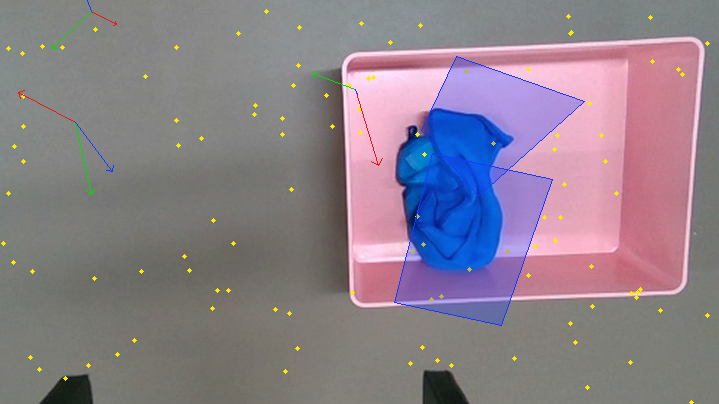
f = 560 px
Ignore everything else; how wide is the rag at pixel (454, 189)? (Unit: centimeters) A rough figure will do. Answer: A gripper closing on the rag at pixel (454, 189) needs an opening of about 10 cm.
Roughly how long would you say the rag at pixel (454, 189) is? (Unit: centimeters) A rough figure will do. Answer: The maximum extent of the rag at pixel (454, 189) is roughly 17 cm.
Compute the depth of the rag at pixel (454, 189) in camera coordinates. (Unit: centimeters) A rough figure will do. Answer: Measured from the camera, the rag at pixel (454, 189) is 59 cm away.
